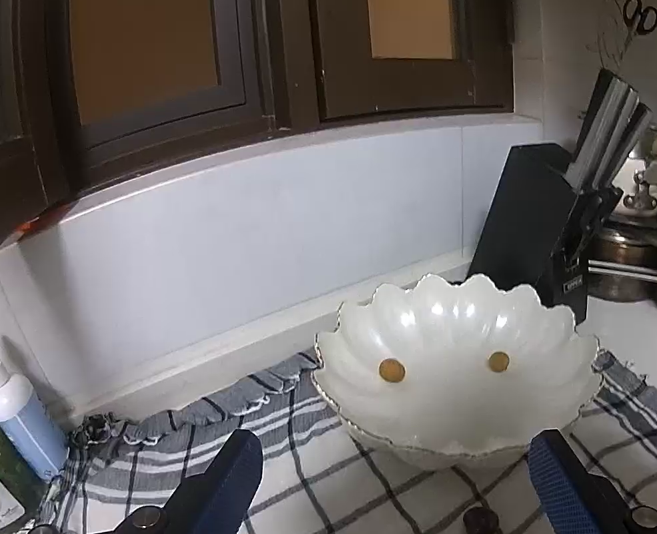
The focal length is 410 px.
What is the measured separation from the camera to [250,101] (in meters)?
0.540

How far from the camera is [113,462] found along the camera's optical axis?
358 mm

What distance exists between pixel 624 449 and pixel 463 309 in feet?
0.838

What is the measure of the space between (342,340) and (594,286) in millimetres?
397

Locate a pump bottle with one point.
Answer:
[17, 406]

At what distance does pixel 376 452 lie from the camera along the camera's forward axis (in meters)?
0.352

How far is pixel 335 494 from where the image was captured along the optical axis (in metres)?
0.315

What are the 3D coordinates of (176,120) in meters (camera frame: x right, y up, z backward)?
(-0.210, 0.201, -0.508)

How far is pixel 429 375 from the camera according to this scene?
430 millimetres

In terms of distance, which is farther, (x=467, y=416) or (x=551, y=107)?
(x=551, y=107)

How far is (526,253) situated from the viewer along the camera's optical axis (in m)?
0.455

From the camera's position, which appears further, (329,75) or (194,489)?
(329,75)

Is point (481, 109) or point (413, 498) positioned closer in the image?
point (413, 498)

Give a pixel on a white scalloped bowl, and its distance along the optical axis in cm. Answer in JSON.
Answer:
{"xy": [454, 333], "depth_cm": 47.5}

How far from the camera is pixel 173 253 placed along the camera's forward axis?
419mm

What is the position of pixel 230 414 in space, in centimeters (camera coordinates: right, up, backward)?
(-11.3, -15.8, -42.6)

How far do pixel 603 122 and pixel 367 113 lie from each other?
0.308 m

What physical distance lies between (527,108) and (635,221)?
27.7 centimetres

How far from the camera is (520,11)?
1.774 feet
